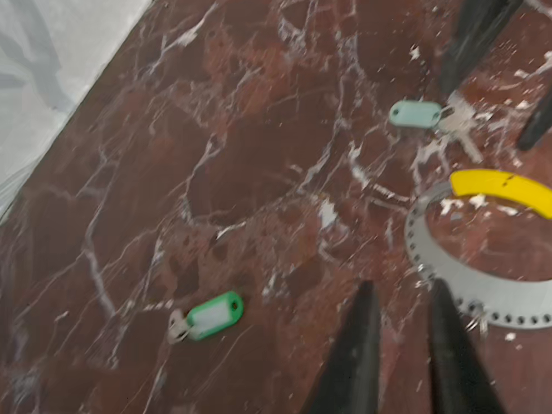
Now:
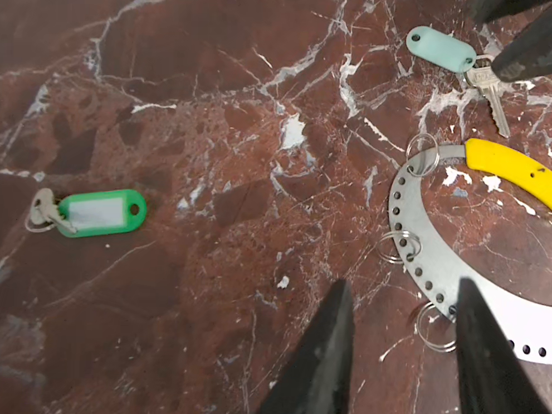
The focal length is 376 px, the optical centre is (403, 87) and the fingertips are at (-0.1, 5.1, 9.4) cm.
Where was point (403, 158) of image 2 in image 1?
[409, 205]
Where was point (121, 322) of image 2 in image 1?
[245, 390]
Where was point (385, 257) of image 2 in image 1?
[413, 284]
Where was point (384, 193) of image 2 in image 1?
[401, 236]
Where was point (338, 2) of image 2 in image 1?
[336, 106]
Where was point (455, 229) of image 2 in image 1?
[459, 245]
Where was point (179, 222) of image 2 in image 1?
[266, 305]
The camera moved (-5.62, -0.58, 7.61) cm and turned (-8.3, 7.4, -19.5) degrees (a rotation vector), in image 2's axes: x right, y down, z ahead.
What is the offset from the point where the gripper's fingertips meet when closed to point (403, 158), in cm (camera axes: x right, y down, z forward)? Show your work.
Match in image 1: (409, 205)
Lens distortion: small
With the camera's turn undone = (409, 205) rotated by (8.3, -7.4, 19.5) degrees = (332, 137)
Shift in x = 332 − 403 = -71 px
Pixels from centre = 332 − 403 = -71 px
Depth = (focal length × move right − pixels from centre × move ahead) ÷ shift = (376 × (-5.62) − (-71) × 7.61) ÷ (-71) = (-2113.12 − (-540.31)) ÷ (-71) = -1572.81 ÷ (-71) = 22.2 cm
Right of the camera ≈ 0.0 cm
Down from the camera ≈ 3.9 cm
From the fingertips = (right, down, depth) − fingertips = (0.0, 3.9, 22.2) − (-0.1, 5.1, 9.4) = (0.1, -1.2, 12.8) cm
Would closing now pinch that exact spot? no
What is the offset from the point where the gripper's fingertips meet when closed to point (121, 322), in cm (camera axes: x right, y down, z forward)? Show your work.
Match in image 1: (245, 390)
Lens distortion: small, but non-square pixels can throw off triangulation
Estimated depth ≈ 19.5 cm
Right of the camera ≈ -14.7 cm
Down from the camera ≈ 11.5 cm
From the fingertips = (right, down, depth) − fingertips = (-14.7, 11.5, 19.5) − (-0.1, 5.1, 9.4) = (-14.6, 6.4, 10.1) cm
Would closing now pinch that exact spot? no
